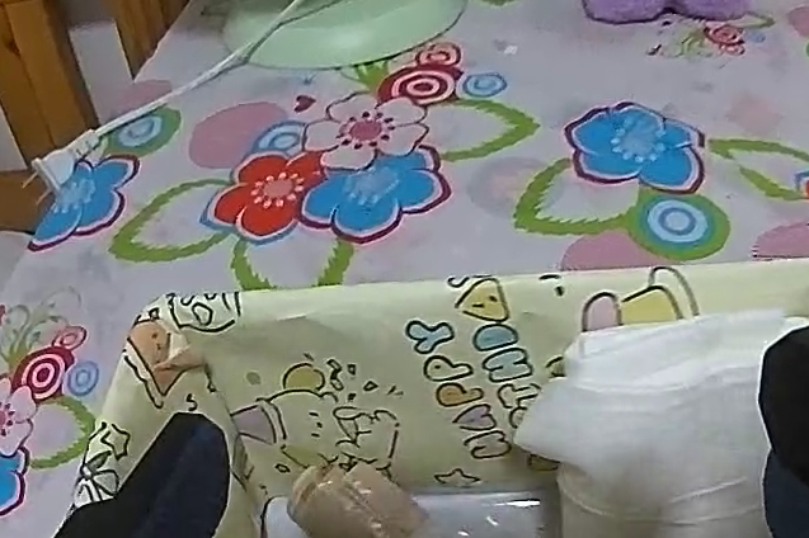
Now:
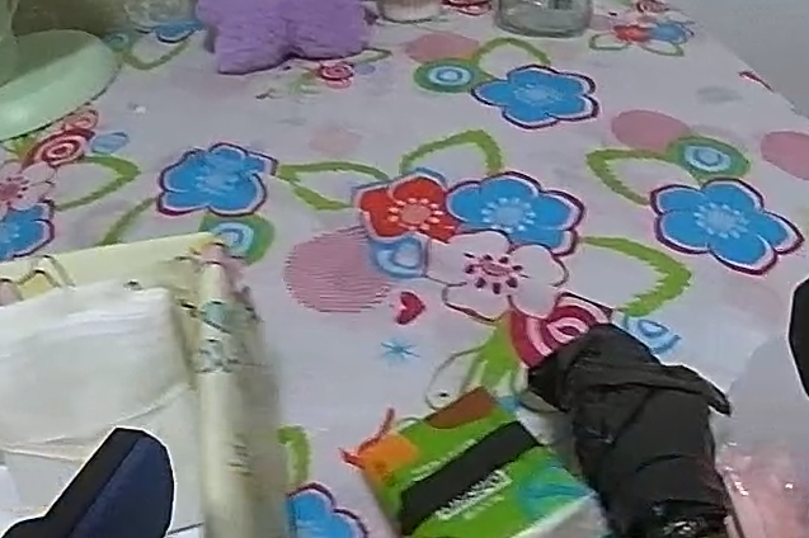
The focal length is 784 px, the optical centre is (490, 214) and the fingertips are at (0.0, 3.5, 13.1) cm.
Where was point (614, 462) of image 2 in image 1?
out of view
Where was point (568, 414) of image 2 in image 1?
out of view
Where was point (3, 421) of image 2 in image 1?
[609, 480]
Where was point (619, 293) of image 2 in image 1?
out of view
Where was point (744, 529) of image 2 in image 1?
out of view
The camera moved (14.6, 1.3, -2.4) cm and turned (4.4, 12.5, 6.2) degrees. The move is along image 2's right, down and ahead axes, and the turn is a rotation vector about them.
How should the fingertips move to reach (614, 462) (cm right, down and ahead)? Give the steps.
Match in image 1: out of view, so can't triangulate
Estimated depth ≈ 22.6 cm
Right of the camera ≈ 3.7 cm
Down from the camera ≈ 7.5 cm
Offset = (right, down, depth) - fingertips = (3.7, 7.5, 22.6) - (0.0, 3.5, 13.1) = (3.7, 4.0, 9.5) cm
Is that point where the fingertips would close? no
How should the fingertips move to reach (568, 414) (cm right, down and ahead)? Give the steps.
Match in image 1: out of view, so can't triangulate
Estimated depth ≈ 25.9 cm
Right of the camera ≈ 2.7 cm
Down from the camera ≈ 6.8 cm
Offset = (right, down, depth) - fingertips = (2.7, 6.8, 25.9) - (0.0, 3.5, 13.1) = (2.7, 3.3, 12.8) cm
Is that point where the fingertips would close? no
